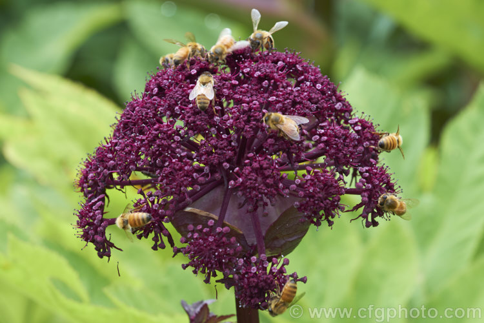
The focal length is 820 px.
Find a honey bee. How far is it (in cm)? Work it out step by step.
Position in the image: (285, 124)
Edge pixels: (262, 118), (299, 128)
Size in pixels = sqrt((299 - 262)^2 + (128 - 118)^2) = 38 px
Physical size ≈ 1.2 cm
Distance = focal length * physical size / size in pixels = 820 * 1.2 / 38 = 25.9 cm
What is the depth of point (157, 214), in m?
0.279
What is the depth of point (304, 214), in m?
0.277
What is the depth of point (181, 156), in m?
0.282
